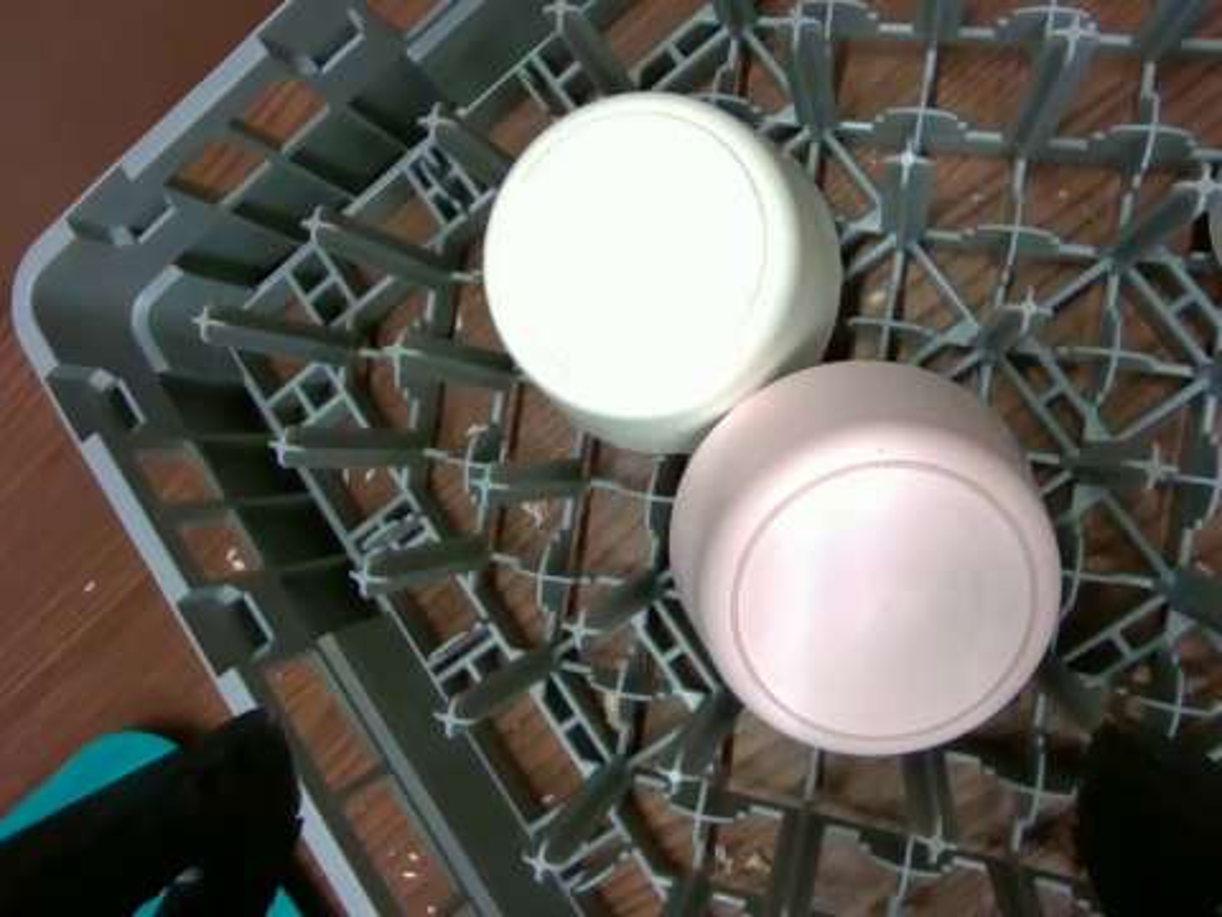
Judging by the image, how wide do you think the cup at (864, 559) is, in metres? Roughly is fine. Around 0.10 m.
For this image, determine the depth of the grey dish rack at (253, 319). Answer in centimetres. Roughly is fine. Around 29 cm.
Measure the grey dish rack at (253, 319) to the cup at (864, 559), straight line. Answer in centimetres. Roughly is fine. Around 23 cm.
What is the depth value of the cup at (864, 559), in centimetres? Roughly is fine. Around 22 cm.
